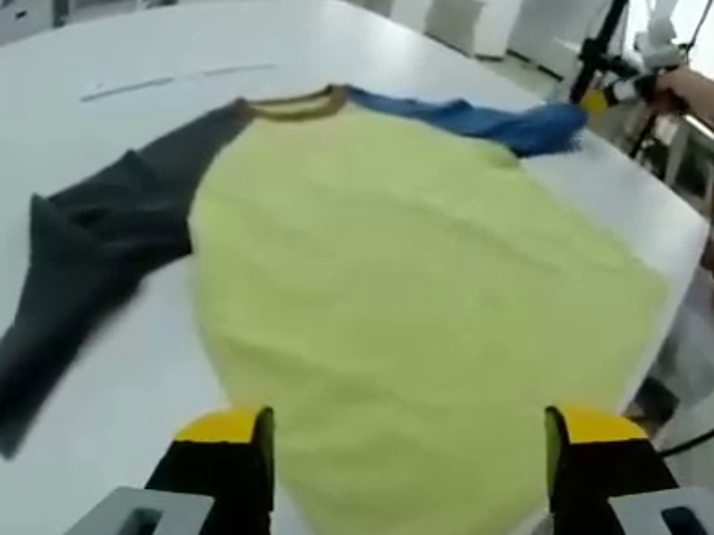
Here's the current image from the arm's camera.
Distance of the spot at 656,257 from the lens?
~324mm
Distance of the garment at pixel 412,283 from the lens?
~249mm
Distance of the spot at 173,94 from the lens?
~398mm
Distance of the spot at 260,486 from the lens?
~85mm
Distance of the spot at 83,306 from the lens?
~184mm
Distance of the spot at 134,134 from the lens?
~328mm
